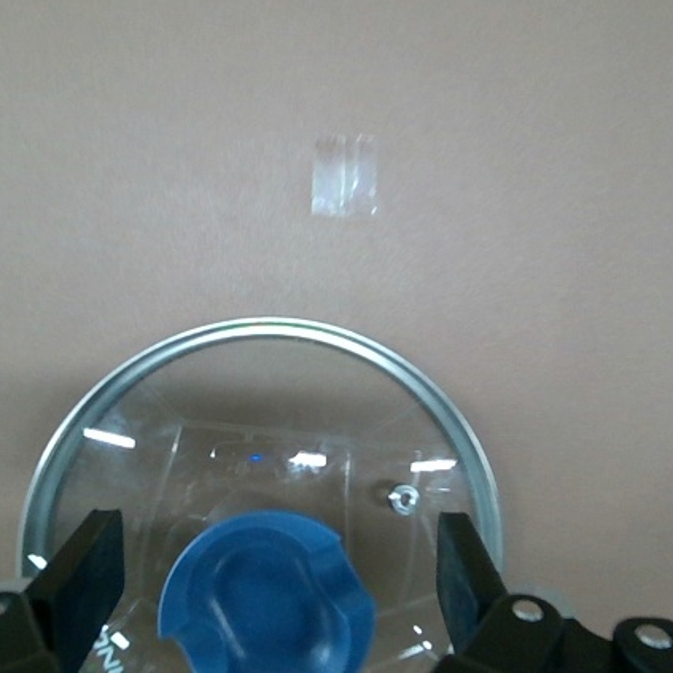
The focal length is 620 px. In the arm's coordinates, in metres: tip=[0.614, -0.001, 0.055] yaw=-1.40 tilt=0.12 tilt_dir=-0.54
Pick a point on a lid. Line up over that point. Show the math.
Lid: at (239, 417)
Where the gripper would land: (280, 517)
Error right in the image ≈ -0.014 m
Error up in the image ≈ 0.020 m
Image right, in the arm's axes = (cos(yaw), sin(yaw)) = (cos(-1.40), sin(-1.40)) = (0.170, -0.985)
Image up, in the arm's axes = (-sin(yaw), cos(yaw)) = (0.985, 0.170)
Move = error right * image right + error up * image up = -0.014 * (0.170, -0.985) + 0.020 * (0.985, 0.170) = (0.017, 0.017) m
New position = tip + move = (0.614, -0.001) + (0.017, 0.017) = (0.631, 0.016) m
Distance to move = sqrt(0.017^2 + 0.017^2) = 0.024 m
Lined up to begin with (within 0.02 m)? 0.024 >= 0.02, so no
